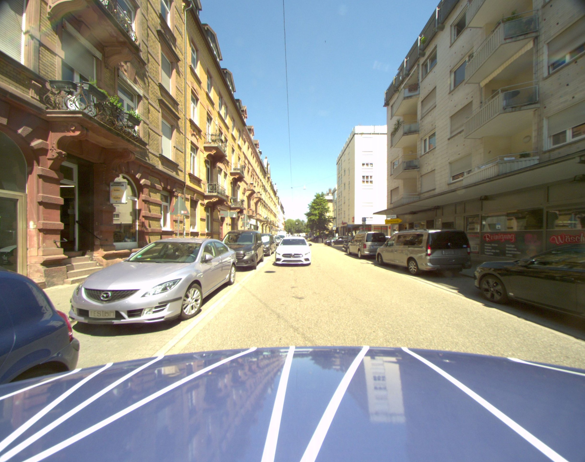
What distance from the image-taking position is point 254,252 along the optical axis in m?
9.50

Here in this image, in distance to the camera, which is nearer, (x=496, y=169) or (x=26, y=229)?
(x=26, y=229)

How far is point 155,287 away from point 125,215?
7685 mm

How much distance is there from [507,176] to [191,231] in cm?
1636

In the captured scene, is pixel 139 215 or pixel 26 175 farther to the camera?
pixel 139 215

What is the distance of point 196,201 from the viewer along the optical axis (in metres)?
14.9

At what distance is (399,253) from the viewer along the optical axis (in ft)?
31.0

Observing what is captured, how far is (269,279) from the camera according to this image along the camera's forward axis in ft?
26.7

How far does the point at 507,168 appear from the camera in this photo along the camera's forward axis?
8.61m

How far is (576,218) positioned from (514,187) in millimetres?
7316

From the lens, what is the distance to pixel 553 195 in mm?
8233

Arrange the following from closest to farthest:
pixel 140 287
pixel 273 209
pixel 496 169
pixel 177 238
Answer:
pixel 140 287, pixel 496 169, pixel 177 238, pixel 273 209

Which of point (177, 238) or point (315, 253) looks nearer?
point (177, 238)

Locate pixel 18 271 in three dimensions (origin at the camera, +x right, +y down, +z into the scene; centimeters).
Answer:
(-666, 98, 529)

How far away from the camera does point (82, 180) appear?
23.3 ft

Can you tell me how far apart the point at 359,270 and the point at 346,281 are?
2865mm

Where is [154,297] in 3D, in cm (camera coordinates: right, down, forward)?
(-202, 97, 317)

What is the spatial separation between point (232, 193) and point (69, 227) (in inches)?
677

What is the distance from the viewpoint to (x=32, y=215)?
5458 millimetres

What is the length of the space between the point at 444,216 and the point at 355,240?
19.0 feet

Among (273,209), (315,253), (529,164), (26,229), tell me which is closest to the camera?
(26,229)

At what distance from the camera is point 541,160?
821 cm

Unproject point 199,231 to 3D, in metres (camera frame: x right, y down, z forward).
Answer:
(-6.46, 0.07, 15.27)
